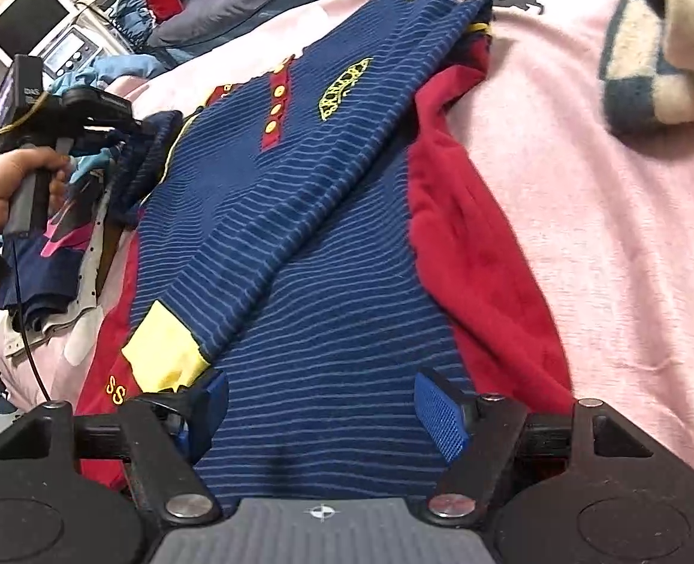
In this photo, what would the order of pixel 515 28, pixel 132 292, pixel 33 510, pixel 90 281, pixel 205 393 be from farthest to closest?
pixel 90 281 > pixel 132 292 > pixel 515 28 > pixel 205 393 > pixel 33 510

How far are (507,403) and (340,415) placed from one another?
0.085 meters

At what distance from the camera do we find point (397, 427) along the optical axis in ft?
0.488

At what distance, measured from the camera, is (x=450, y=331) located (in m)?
0.157

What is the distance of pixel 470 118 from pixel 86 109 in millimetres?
348

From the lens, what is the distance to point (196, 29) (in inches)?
54.00

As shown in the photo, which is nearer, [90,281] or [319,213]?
[319,213]

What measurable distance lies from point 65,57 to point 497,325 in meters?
1.688

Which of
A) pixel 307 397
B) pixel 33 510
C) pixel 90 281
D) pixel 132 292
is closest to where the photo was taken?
pixel 33 510

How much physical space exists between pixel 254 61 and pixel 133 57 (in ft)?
2.072

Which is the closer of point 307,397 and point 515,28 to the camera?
point 307,397

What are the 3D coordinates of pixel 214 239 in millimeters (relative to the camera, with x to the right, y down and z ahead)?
(-89, -28, 292)

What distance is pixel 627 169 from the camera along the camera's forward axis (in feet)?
0.480

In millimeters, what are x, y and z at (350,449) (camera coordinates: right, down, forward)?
(2, 61, 153)

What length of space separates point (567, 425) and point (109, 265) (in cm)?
45.6

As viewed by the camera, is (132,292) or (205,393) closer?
(205,393)

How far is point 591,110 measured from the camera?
18.0 cm

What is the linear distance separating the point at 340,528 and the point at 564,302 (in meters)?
0.123

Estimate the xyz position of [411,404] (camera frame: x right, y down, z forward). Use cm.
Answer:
(2.2, 4.3, 15.0)

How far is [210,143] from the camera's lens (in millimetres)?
420

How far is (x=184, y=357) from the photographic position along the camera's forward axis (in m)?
0.242

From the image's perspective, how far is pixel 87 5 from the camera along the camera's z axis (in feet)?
3.860

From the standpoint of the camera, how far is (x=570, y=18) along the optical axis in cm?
22.8
